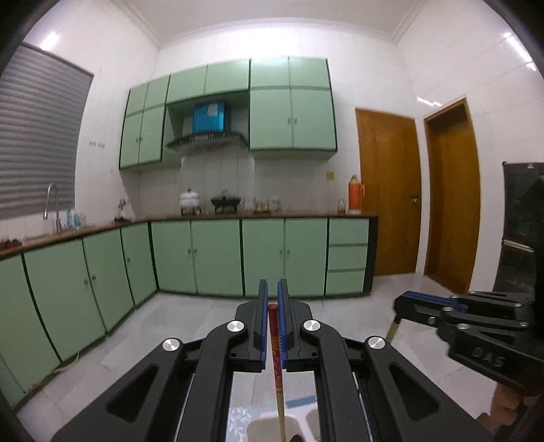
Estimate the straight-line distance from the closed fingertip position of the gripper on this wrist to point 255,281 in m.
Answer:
1.767

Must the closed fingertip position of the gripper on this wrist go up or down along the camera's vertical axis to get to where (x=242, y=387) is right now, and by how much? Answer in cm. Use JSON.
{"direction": "down", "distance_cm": 77.7}

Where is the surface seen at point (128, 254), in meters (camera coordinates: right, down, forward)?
(-1.234, 0.199, 1.467)

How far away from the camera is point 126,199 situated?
6.740 ft

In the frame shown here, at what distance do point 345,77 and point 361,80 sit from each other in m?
0.228

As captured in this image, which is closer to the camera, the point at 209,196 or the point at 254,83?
the point at 254,83

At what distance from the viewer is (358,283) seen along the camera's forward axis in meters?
1.785

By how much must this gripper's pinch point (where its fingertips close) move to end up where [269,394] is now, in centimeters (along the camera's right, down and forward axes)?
(-1.6, 78.3, 67.5)

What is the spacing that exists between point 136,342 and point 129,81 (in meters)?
2.867

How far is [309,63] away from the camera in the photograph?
1569 millimetres

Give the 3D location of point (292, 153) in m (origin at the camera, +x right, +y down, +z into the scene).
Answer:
(0.193, -0.738, 1.880)

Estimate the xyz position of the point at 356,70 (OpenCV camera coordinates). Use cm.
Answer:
(109.0, -207.5, 193.5)

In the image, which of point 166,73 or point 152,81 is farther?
point 166,73

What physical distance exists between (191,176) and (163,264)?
1.057m

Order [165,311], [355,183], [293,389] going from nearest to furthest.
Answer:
[293,389]
[165,311]
[355,183]

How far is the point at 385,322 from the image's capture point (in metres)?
1.359

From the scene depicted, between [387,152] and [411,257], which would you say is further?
[411,257]

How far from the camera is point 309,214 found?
1726 mm

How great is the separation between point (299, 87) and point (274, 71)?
30.7cm

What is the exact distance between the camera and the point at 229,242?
70.71 inches

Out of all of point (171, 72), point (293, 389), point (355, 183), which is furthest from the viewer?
point (171, 72)

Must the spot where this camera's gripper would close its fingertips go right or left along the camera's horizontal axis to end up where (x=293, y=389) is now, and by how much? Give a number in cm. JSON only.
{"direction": "right", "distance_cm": 10.9}

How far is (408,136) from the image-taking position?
204.1 cm

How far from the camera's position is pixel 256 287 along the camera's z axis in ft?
6.062

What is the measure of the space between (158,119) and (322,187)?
195.2 centimetres

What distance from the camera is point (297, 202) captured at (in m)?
2.252

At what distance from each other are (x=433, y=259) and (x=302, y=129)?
228.2cm
